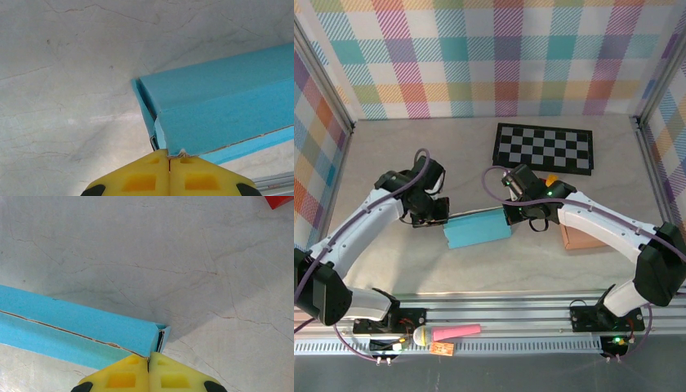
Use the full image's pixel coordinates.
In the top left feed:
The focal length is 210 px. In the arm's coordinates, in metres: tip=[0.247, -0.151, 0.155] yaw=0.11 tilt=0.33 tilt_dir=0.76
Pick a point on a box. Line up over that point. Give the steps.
Box: at (246, 97)
Where the gripper would land: (135, 87)
Error right in the picture ≈ 0.051 m
Error up in the picture ≈ 0.018 m (measured parallel to the ground, though from here the point appears below the landing spot)
Picture right, in the arm's axes = (cos(yaw), sin(yaw)) = (cos(0.11), sin(0.11)) = (0.994, 0.110)
Picture up, in the arm's axes = (-sin(yaw), cos(yaw)) = (-0.110, 0.994)
Move = error right · picture right + error up · picture up = 0.051 · (0.994, 0.110) + 0.018 · (-0.110, 0.994) = (0.049, 0.024) m
Goal = tip + move = (0.247, -0.151) + (0.049, 0.024) = (0.296, -0.127) m
Distance to move = √(0.049² + 0.024²) = 0.055 m
Already lined up (within 0.02 m)? 0.055 ≥ 0.02, so no
